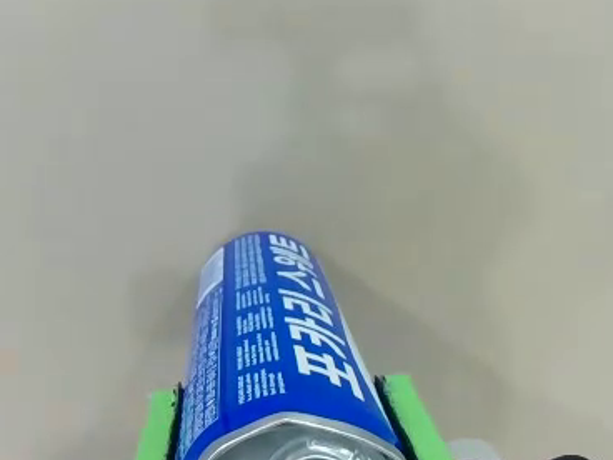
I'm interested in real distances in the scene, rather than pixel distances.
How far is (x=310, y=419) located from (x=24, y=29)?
20.0 cm

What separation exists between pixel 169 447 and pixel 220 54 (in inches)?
6.12

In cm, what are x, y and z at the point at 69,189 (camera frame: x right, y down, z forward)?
(-9.7, -1.7, 23.3)

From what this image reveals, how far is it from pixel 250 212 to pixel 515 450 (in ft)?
0.552

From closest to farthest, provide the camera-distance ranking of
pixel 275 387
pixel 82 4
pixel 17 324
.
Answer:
1. pixel 275 387
2. pixel 82 4
3. pixel 17 324

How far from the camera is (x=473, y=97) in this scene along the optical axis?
0.768ft

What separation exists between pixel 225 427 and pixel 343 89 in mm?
155

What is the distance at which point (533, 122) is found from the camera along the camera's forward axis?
0.237m

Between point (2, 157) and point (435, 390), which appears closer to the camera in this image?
point (2, 157)

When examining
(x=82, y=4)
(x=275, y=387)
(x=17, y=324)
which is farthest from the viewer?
(x=17, y=324)

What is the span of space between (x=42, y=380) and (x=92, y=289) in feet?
0.171

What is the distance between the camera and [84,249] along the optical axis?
0.780 feet

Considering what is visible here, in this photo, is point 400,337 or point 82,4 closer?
point 82,4

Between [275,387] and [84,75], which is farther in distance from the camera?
[84,75]

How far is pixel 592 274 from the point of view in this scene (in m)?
0.250

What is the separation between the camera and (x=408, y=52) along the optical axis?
9.06 inches

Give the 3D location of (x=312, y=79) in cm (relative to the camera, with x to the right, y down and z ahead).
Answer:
(0.3, -5.9, 23.0)

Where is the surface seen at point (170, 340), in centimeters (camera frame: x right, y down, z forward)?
(-5.7, 4.7, 24.6)

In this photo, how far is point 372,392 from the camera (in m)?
0.132

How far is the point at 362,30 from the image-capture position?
0.228 metres

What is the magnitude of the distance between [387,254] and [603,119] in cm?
11.3

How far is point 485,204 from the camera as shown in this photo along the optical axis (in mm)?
242

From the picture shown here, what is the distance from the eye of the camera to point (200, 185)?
9.27 inches
